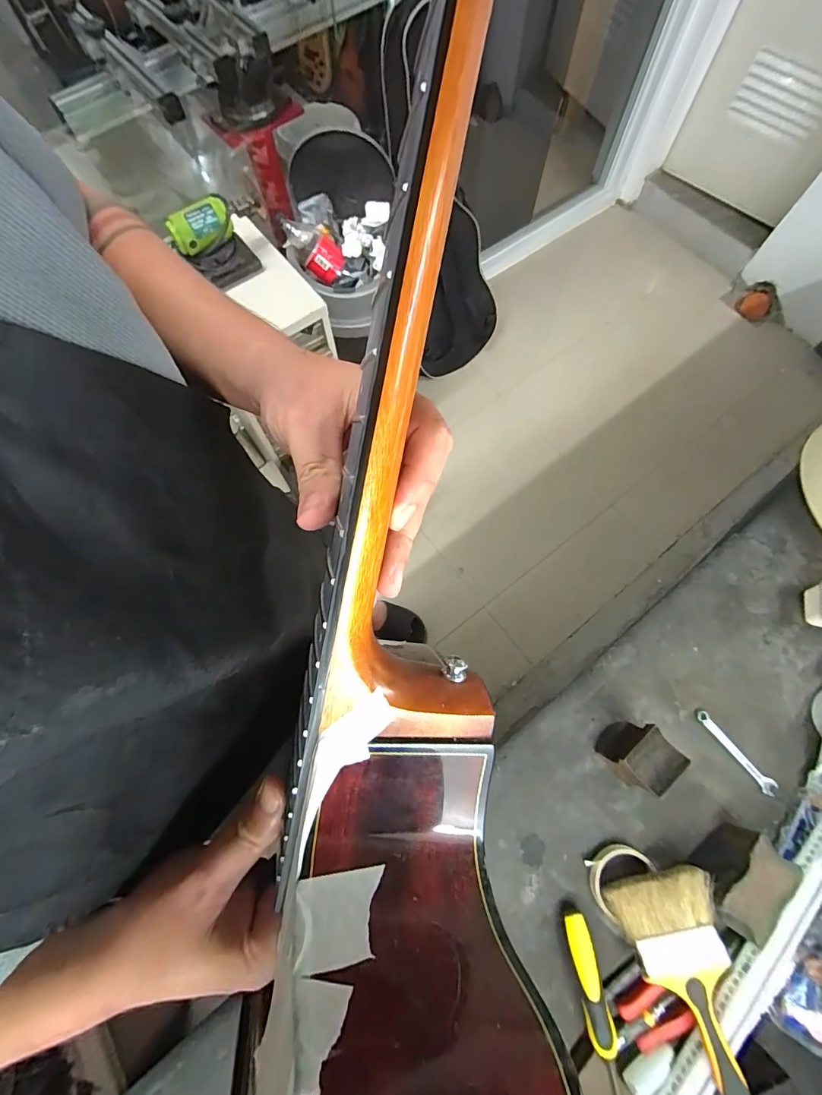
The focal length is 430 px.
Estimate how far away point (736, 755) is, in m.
0.614
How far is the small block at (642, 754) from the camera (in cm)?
57.6
